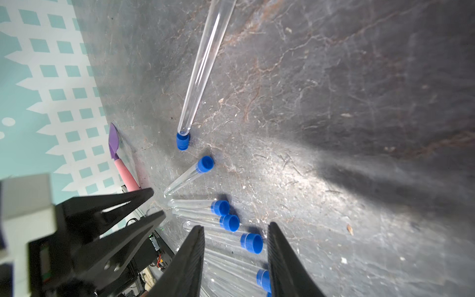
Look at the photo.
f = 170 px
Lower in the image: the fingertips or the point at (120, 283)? the point at (120, 283)
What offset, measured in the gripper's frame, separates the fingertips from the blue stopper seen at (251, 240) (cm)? right: 1.6 cm, then down: 5.9 cm, then forward: 4.1 cm
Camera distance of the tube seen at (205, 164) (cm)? 17.8 cm
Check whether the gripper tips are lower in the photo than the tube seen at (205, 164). yep
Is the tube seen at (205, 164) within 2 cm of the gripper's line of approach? nope
